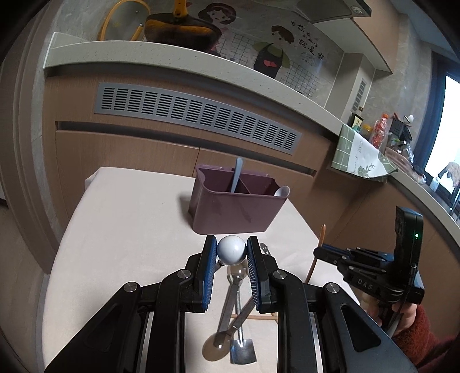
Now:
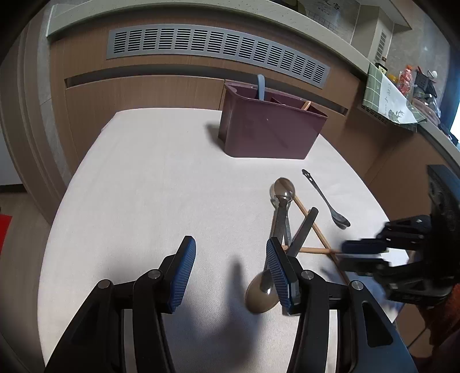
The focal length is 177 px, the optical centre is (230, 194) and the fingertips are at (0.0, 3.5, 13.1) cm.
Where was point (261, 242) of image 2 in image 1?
[216, 311]
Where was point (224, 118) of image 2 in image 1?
[195, 193]
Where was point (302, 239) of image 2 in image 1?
[250, 308]
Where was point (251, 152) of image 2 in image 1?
[216, 229]
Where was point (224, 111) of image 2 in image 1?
[195, 184]
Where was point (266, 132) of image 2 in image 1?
[231, 211]
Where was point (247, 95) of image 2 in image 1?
[214, 184]
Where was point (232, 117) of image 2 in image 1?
[201, 198]
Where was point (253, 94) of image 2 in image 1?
[222, 177]
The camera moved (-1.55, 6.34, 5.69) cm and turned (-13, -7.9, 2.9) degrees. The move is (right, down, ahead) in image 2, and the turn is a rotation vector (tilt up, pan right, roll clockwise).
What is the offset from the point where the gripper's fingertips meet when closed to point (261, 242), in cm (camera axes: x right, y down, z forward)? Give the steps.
Match in image 1: (216, 311)
Lens distortion: too large to triangulate
Depth by eye ≈ 19.0 cm
Right of the camera ≈ 3.4 cm
Down from the camera ≈ 5.4 cm
From the fingertips = (right, down, depth) − fingertips = (3.4, 5.4, 19.0) − (0.0, 3.5, 13.1) = (3.4, 1.9, 5.9) cm
Would the fingertips close on that exact spot? no
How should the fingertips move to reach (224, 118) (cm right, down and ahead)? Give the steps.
Match in image 1: (195, 193)
Lens distortion: too large to triangulate
Depth by eye ≈ 28.5 cm
Right of the camera ≈ -1.0 cm
Down from the camera ≈ -13.0 cm
From the fingertips = (right, down, depth) − fingertips = (-1.0, -13.0, 28.5) − (0.0, 3.5, 13.1) = (-1.0, -16.5, 15.4) cm
Would the fingertips close on that exact spot? no
